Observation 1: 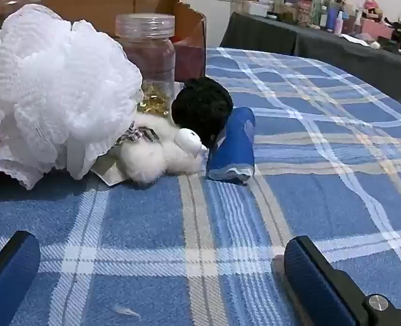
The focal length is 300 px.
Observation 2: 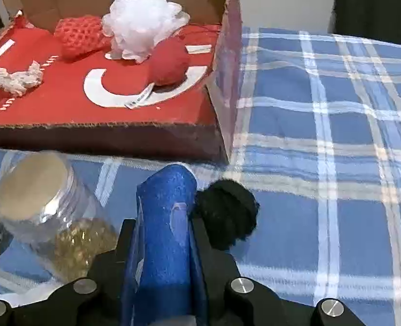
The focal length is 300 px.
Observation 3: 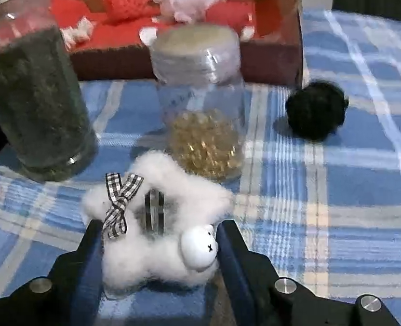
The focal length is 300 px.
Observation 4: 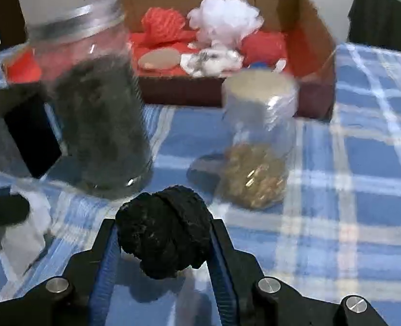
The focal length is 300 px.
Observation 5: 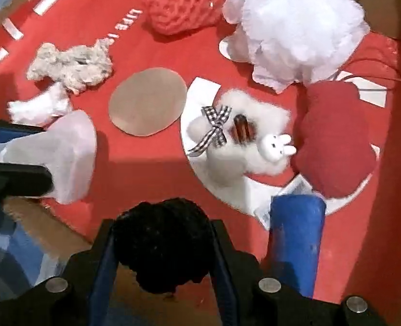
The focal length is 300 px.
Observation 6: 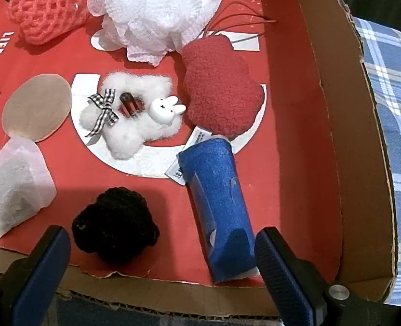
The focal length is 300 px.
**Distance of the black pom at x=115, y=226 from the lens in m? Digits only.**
0.131

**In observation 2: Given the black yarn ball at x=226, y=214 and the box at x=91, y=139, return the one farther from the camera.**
box

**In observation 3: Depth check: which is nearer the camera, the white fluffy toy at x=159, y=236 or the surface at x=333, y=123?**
white fluffy toy at x=159, y=236

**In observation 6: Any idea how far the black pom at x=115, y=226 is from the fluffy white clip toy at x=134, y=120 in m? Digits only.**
0.067

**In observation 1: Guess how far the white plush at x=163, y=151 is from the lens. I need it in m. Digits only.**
0.153

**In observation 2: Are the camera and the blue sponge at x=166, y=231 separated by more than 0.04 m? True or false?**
True

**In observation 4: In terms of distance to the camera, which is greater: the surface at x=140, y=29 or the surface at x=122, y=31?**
surface at x=140, y=29

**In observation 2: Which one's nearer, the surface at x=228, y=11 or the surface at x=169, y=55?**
surface at x=228, y=11

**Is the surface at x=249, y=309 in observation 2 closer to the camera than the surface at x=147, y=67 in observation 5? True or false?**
True

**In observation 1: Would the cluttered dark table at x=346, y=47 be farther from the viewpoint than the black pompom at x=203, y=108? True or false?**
True

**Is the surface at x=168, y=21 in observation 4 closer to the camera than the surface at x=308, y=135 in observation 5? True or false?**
False

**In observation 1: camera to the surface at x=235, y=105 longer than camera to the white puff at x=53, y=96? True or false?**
True

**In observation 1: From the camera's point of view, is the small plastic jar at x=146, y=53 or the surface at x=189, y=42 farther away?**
surface at x=189, y=42

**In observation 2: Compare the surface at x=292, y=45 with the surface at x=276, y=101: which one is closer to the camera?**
surface at x=276, y=101

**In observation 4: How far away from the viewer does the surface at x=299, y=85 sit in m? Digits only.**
0.229

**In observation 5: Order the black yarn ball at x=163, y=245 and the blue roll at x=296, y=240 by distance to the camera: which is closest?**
black yarn ball

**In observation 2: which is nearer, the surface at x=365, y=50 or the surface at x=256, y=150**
surface at x=256, y=150

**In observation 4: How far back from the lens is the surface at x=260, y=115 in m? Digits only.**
0.144

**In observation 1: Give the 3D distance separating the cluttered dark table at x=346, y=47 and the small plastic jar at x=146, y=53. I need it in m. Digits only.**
0.867

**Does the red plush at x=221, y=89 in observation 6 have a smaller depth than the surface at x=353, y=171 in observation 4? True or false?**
True

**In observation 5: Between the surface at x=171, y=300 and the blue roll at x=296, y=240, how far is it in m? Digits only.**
0.067

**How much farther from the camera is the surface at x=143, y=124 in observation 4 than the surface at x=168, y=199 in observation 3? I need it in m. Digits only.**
0.069

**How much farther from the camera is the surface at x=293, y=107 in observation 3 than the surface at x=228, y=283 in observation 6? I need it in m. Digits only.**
0.034

